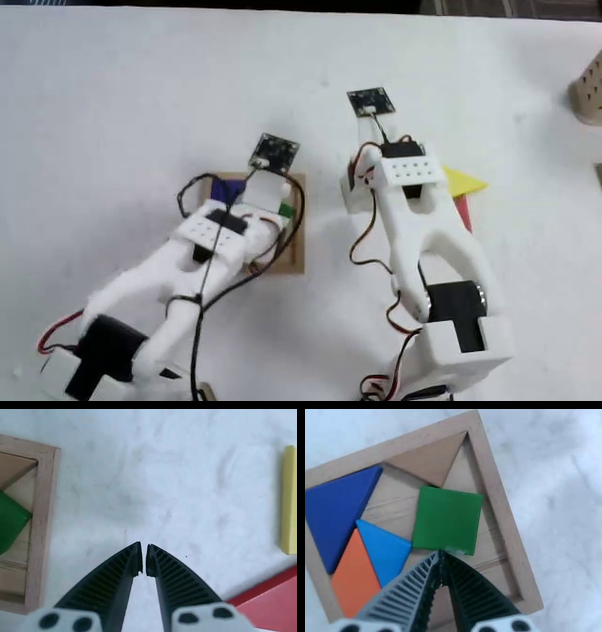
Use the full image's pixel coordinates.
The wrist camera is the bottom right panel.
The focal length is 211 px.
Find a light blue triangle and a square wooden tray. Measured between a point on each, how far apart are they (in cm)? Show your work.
Light blue triangle: pixel (386, 548), depth ≈ 10.8 cm
Square wooden tray: pixel (495, 492), depth ≈ 10.8 cm
Difference across the image ≈ 6.2 cm
Depth difference = 10.8 - 10.8 = 0.0 cm
Distance = √(difference across the image² + depth difference²) = √(6.2² + 0.0²) = 6.2 cm
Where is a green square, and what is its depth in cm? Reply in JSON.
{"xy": [446, 520], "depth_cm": 10.9}
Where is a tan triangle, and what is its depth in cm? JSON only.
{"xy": [430, 458], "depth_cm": 10.5}
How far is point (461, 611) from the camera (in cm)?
8.6
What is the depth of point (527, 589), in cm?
11.2
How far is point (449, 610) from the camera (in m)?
0.119
